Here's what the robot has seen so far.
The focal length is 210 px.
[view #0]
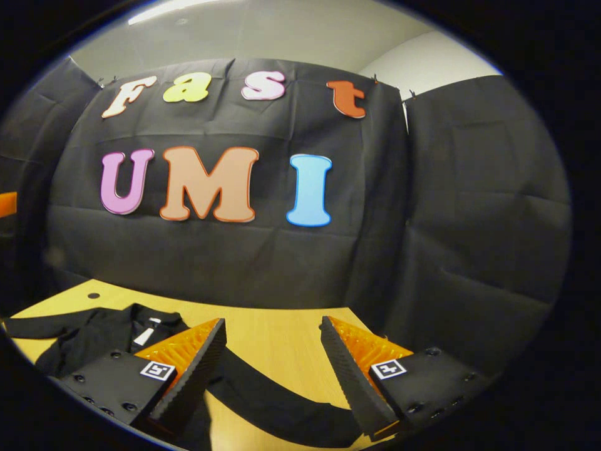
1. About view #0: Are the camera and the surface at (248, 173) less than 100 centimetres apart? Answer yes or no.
Yes
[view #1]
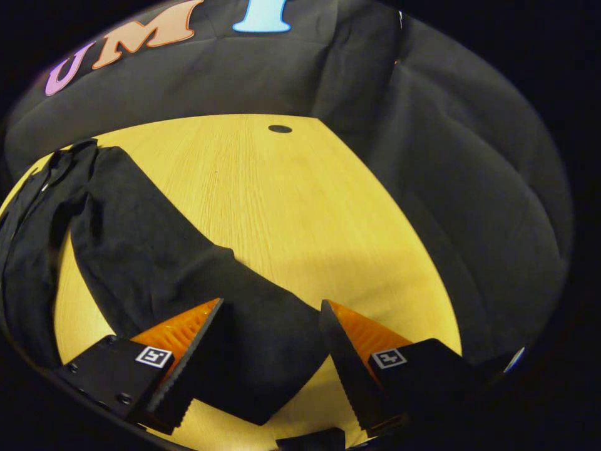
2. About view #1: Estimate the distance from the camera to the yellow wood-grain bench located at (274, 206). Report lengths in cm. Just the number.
23.9
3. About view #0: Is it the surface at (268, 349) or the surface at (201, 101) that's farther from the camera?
surface at (201, 101)
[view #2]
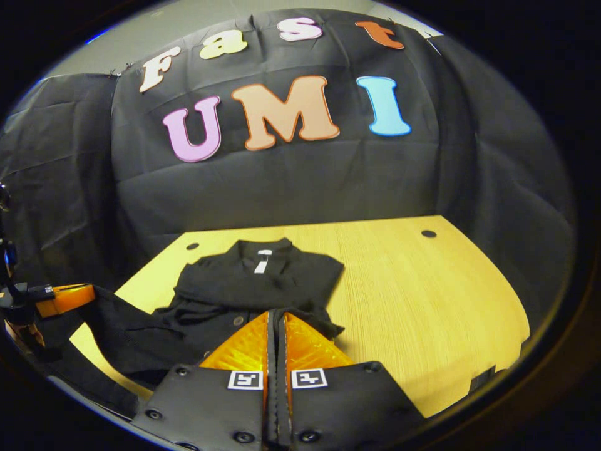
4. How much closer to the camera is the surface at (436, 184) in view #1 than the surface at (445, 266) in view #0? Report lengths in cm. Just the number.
9.0
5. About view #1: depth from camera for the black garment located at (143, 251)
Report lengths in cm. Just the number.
15.7
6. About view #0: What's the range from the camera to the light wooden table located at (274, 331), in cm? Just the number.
52.3
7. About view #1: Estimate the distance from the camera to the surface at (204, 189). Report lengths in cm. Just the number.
23.8
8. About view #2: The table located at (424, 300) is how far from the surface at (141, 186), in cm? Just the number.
118.0
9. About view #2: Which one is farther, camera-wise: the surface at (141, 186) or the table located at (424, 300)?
surface at (141, 186)
